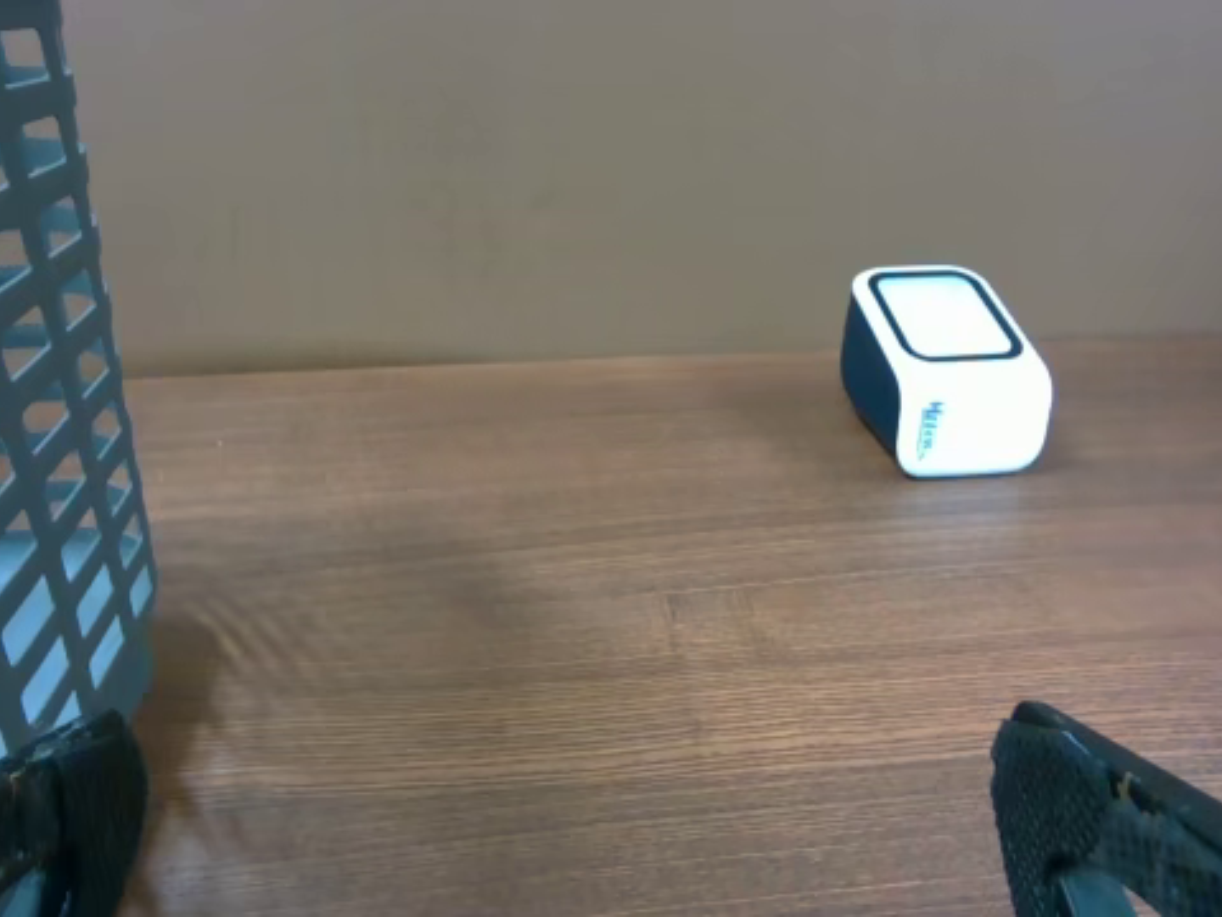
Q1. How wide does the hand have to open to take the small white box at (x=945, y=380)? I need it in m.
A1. 0.120 m

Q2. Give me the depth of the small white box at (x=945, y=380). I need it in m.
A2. 0.450 m

